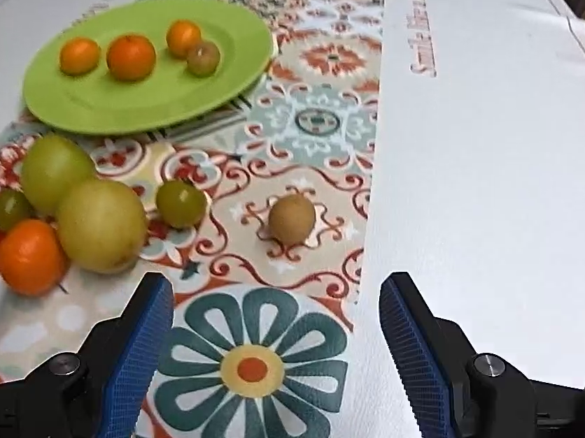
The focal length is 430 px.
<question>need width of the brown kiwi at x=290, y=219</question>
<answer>roughly 2.7 cm</answer>
